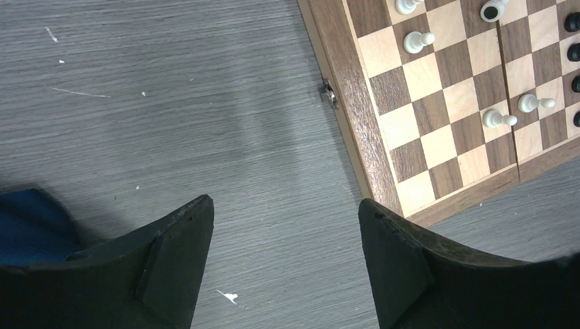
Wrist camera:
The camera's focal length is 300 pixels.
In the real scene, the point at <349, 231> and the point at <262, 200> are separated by 9.1 cm, point to point.
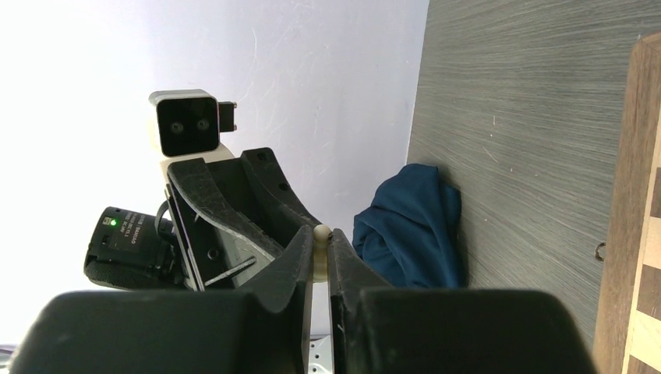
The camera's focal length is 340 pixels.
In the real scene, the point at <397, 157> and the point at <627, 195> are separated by 52.1 cm, point to point.
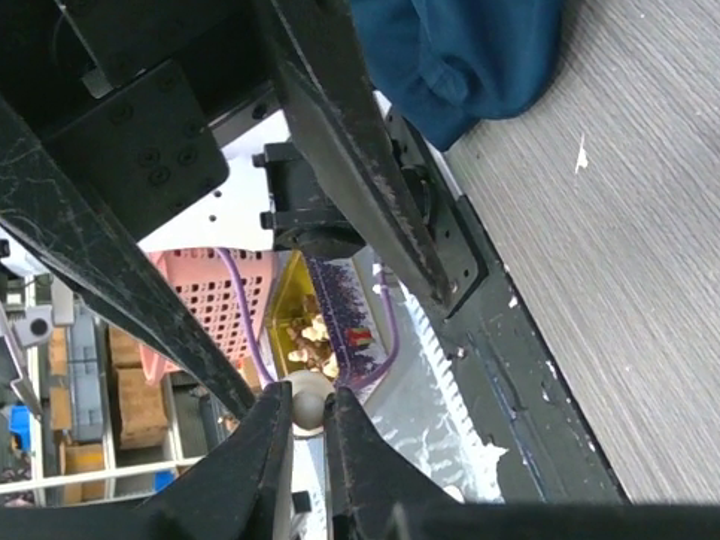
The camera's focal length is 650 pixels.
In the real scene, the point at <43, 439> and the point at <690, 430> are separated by 331.0 cm, point to point.
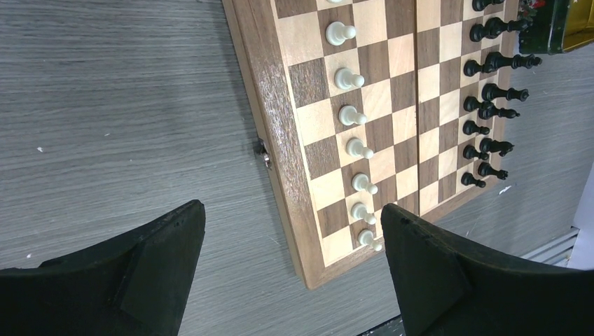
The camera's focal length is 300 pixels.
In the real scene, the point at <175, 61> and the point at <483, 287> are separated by 20.7 cm, point to point.
